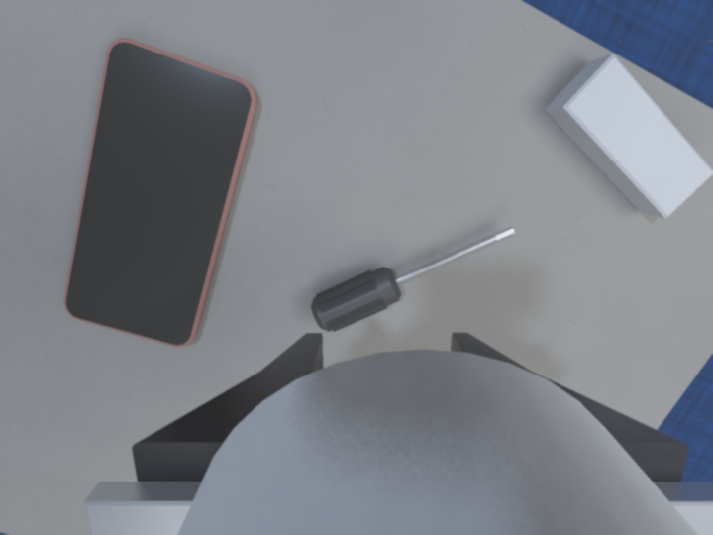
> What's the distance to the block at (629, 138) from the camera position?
20.7 centimetres
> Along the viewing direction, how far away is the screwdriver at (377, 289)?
22.3 centimetres
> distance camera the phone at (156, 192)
21.7 centimetres
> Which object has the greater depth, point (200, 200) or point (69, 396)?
point (69, 396)
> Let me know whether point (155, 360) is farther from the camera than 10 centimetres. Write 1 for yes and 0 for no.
1
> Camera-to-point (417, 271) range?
22.9 centimetres
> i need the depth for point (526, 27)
21.1 centimetres
